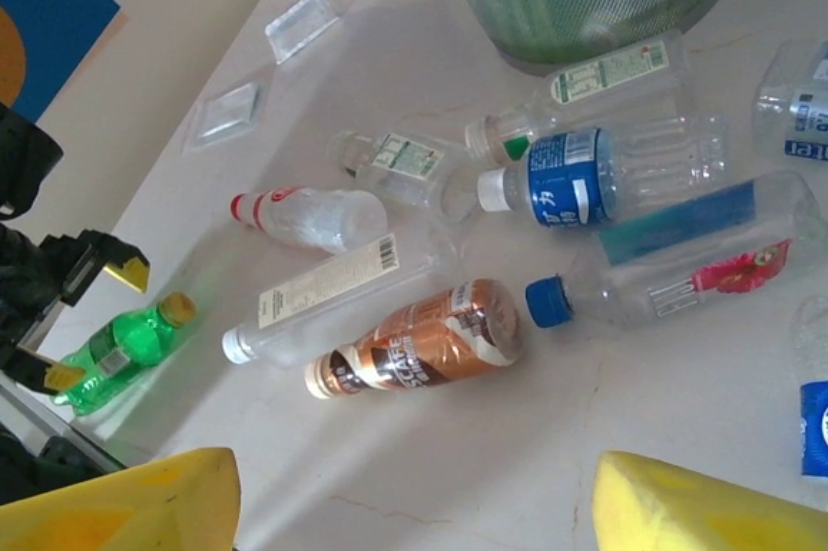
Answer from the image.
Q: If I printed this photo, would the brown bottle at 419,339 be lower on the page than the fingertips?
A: no
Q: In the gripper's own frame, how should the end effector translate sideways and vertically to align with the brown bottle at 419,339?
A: 0.3cm right, 12.4cm down
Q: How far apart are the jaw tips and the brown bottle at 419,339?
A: 26.3cm
